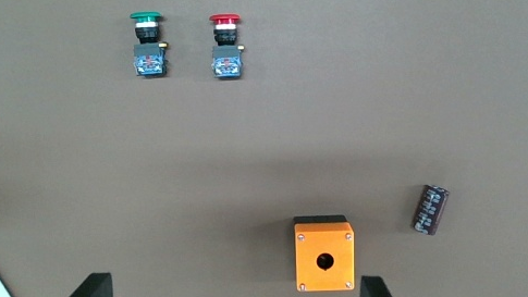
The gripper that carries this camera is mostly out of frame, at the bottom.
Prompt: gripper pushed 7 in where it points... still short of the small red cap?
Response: Yes

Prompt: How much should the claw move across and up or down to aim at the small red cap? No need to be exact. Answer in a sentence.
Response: Jog 2 in to the left and 6 in up.

